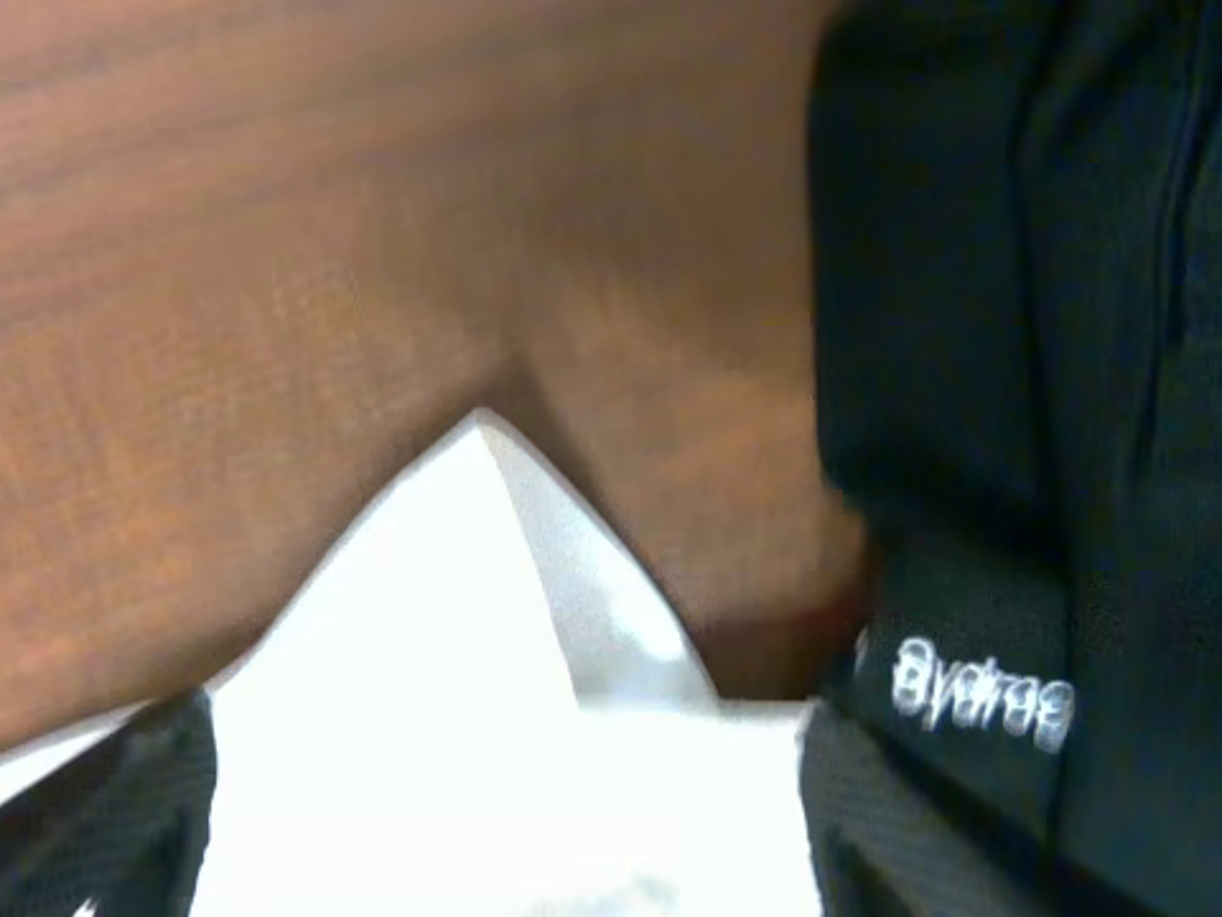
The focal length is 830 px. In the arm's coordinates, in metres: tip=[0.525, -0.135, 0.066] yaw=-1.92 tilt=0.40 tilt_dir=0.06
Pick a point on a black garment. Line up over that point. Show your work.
Black garment: pixel (1073, 143)
Spot straight below the gripper: (569, 610)
Error right in the picture: about 0.081 m
Error up in the picture: about 0.083 m
Picture right, in the arm's axes = (cos(yaw), sin(yaw)) = (cos(-1.92), sin(-1.92)) = (-0.342, -0.940)
Picture up, in the arm's axes = (-sin(yaw), cos(yaw)) = (0.940, -0.342)
Move = error right * picture right + error up * picture up = 0.081 * (-0.342, -0.940) + 0.083 * (0.940, -0.342) = (0.050, -0.105) m
Target = tip + move = (0.525, -0.135) + (0.050, -0.105) = (0.575, -0.240) m
Length of the move = sqrt(0.050^2 + (-0.105)^2) = 0.116 m
Lined up before moving (within 0.02 m)? 0.116 >= 0.02, so no
